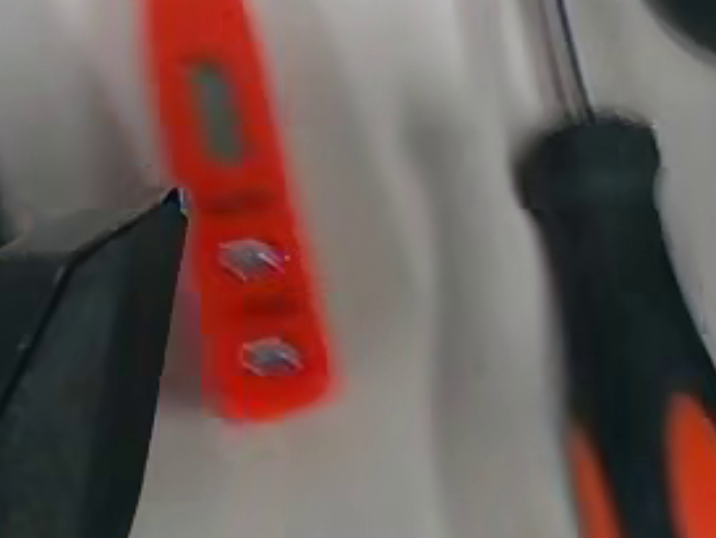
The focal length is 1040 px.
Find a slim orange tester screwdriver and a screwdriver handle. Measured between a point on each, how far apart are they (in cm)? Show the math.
Slim orange tester screwdriver: pixel (257, 291), depth ≈ 14.2 cm
Screwdriver handle: pixel (675, 526), depth ≈ 13.4 cm
Offset in the image plane ≈ 6.3 cm
Depth offset = 14.2 - 13.4 = 0.8 cm
Total distance = sqrt(offset in the image plane^2 + depth offset^2) = sqrt(6.3^2 + 0.8^2) = 6.4 cm
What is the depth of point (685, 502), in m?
0.14
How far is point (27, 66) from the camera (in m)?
0.15
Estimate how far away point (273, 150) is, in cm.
14.9
